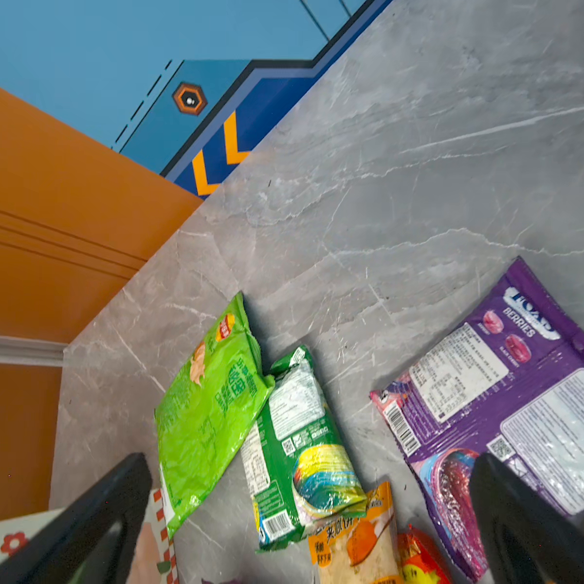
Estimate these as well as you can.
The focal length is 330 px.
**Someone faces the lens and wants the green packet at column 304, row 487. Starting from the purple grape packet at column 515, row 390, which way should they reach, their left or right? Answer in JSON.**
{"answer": "right"}

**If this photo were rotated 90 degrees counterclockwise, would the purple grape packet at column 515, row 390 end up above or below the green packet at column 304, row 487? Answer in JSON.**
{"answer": "above"}

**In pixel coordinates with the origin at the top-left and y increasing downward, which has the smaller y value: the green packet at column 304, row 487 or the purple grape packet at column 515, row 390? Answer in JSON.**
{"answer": "the purple grape packet"}

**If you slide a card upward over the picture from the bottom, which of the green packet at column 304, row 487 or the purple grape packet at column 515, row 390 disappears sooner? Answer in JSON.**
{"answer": "the green packet"}

